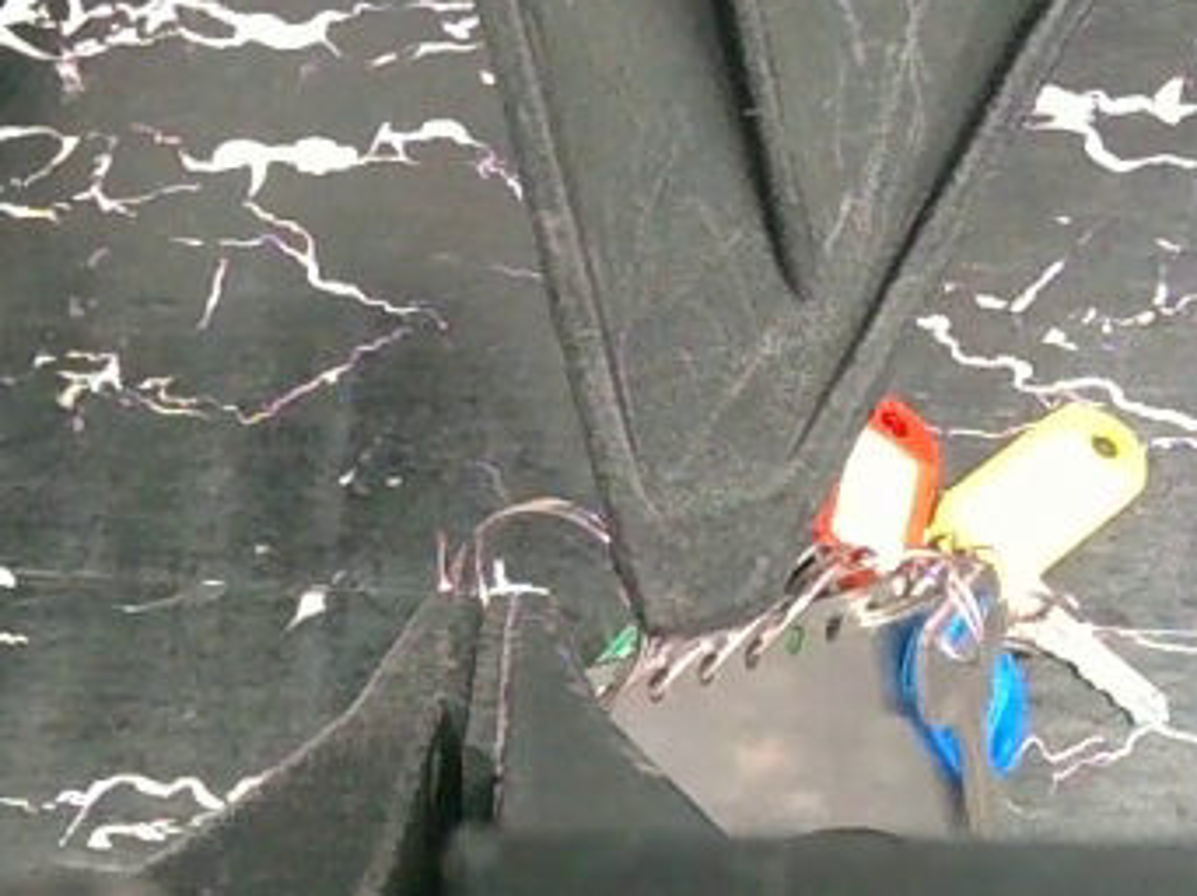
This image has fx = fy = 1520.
> Suppose the yellow tag located at (x=1037, y=498) moved straight down the image without any sideways drift. Would it end up in the left half of the frame?
[A] yes [B] no
B
> Which side, right or left, should the arm veer to deliberately nudge the red tag located at (x=883, y=498)?
[A] left [B] right
B
